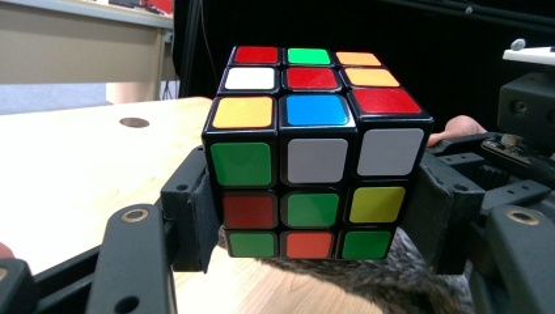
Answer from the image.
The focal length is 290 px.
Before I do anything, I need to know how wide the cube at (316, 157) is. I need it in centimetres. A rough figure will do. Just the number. 6
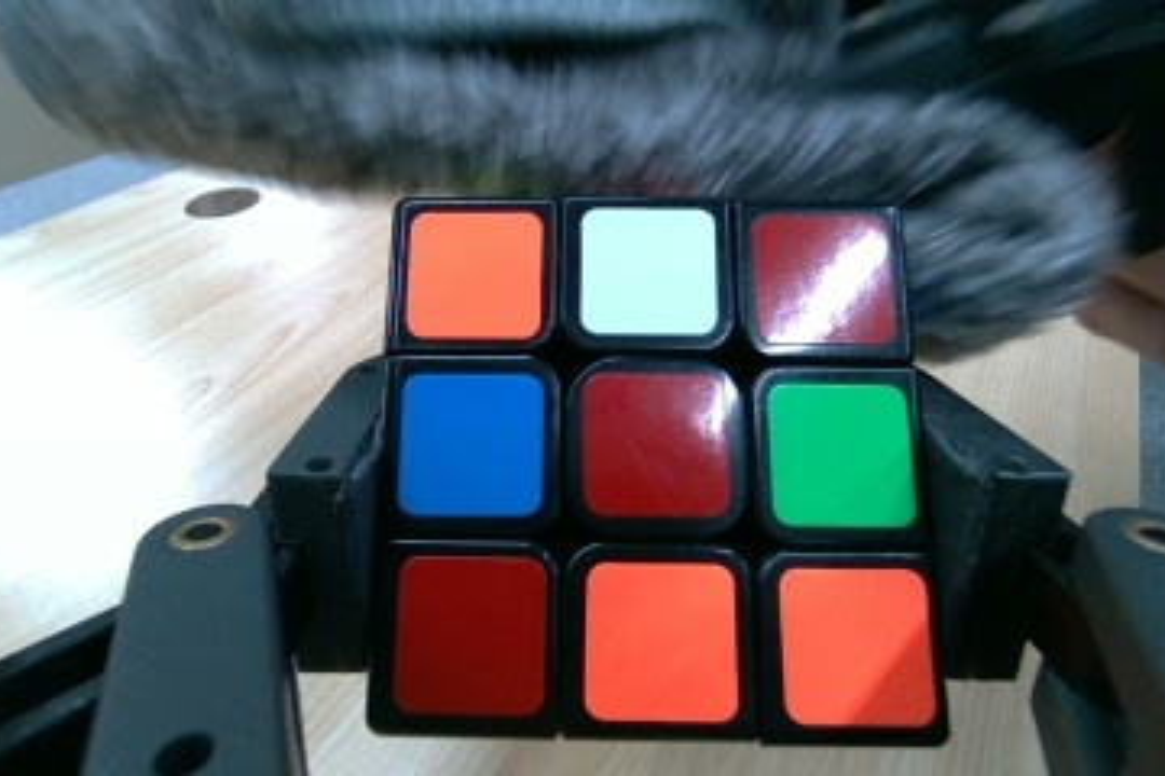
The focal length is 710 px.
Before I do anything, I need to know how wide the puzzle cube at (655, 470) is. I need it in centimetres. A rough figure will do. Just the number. 6
